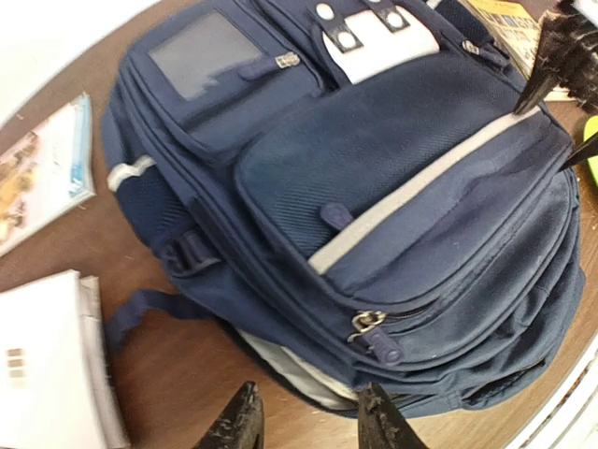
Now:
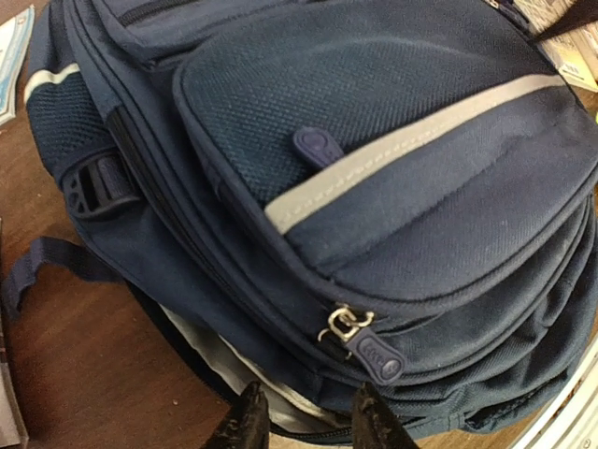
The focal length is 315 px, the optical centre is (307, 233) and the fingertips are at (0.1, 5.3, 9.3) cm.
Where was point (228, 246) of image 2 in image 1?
[287, 287]
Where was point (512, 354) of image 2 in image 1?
[493, 348]
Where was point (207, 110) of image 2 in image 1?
[263, 199]
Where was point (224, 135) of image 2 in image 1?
[276, 215]
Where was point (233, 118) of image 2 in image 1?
[280, 202]
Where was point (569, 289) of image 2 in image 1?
[545, 295]
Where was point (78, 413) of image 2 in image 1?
[172, 420]
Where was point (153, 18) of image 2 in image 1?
[207, 123]
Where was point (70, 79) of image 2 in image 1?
[149, 171]
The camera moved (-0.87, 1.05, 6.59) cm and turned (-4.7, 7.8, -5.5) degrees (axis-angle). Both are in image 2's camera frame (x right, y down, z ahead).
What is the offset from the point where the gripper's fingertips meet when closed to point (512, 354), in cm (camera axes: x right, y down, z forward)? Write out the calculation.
Same point in image 1: (493, 348)
Lens distortion: large, but it mostly cancels out here
Corrected for the turn = (493, 348) rotated by (4.7, -7.8, 5.5) degrees = (426, 327)
Disparity in x = 426 - 512 = -86 px
Pixels from centre = 426 - 307 = 119 px
Depth = (focal length * move right - pixels from centre * move ahead) / disparity = (315 * (-0.87) - 119 * 6.59) / (-86) = (-274.05 - 784.21) / (-86) = -1058.26 / (-86) = 12.3 cm
Right of the camera: about 10.0 cm
Down from the camera: about 5.9 cm
From the fingertips = (right, down, depth) - fingertips = (10.0, 5.9, 12.3) - (0.1, 5.3, 9.3) = (9.9, 0.6, 3.0) cm
Between the fingers? no
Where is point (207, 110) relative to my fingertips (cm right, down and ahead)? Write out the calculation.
Same point in image 1: (263, 199)
Lens distortion: too large to triangulate
Depth by eye: about 9.8 cm
Right of the camera: about -3.4 cm
Down from the camera: about -4.2 cm
From the fingertips = (right, down, depth) - fingertips = (-3.4, -4.2, 9.8) - (0.1, 5.3, 9.3) = (-3.5, -9.5, 0.5) cm
Between the fingers? no
